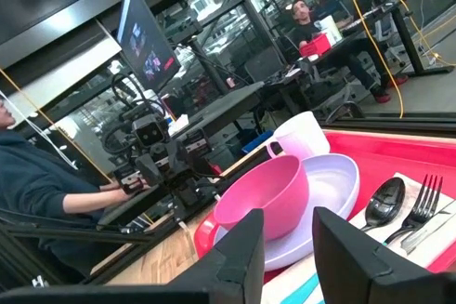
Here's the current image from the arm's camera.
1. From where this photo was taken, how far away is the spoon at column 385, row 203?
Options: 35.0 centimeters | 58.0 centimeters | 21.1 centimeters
35.0 centimeters
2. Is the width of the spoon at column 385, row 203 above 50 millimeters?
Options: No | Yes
No
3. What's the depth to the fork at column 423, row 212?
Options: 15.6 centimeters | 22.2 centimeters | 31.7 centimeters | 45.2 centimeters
31.7 centimeters
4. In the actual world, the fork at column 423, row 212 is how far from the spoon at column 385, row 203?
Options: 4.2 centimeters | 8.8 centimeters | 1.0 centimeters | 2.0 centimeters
4.2 centimeters
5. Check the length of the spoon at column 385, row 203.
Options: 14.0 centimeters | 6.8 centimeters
6.8 centimeters
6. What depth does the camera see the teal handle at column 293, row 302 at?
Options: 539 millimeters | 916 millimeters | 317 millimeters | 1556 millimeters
317 millimeters
